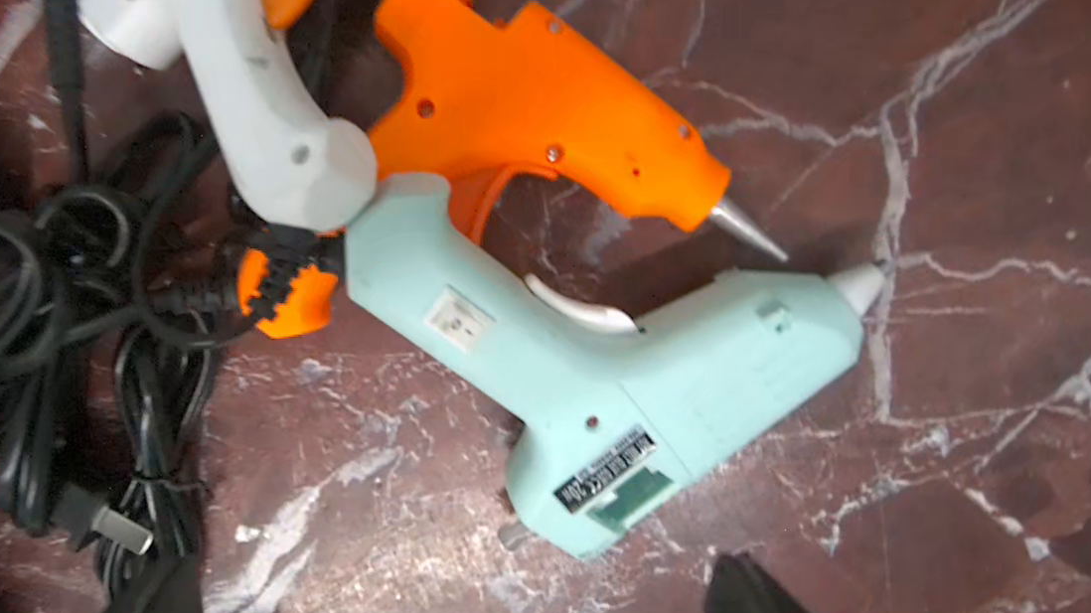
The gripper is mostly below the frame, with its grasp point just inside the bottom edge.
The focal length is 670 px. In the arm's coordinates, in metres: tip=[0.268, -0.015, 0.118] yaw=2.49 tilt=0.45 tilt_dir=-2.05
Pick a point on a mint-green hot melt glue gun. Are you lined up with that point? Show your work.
Mint-green hot melt glue gun: at (647, 397)
Going straight down, the gripper lands at: (483, 384)
Gap right in the image ≈ 0.043 m
Gap up in the image ≈ 0.004 m
Image right, in the arm's axes = (cos(yaw), sin(yaw)) = (cos(2.49), sin(2.49)) = (-0.795, 0.606)
Image up, in the arm's axes = (-sin(yaw), cos(yaw)) = (-0.606, -0.795)
Move = gap right × image right + gap up × image up = 0.043 × (-0.795, 0.606) + 0.004 × (-0.606, -0.795) = (-0.037, 0.023) m
New position = tip + move = (0.268, -0.015) + (-0.037, 0.023) = (0.231, 0.008) m
Distance to move = √((-0.037)² + 0.023²) = 0.044 m
Lined up (within 0.02 m)? 0.044 ≥ 0.02, so no
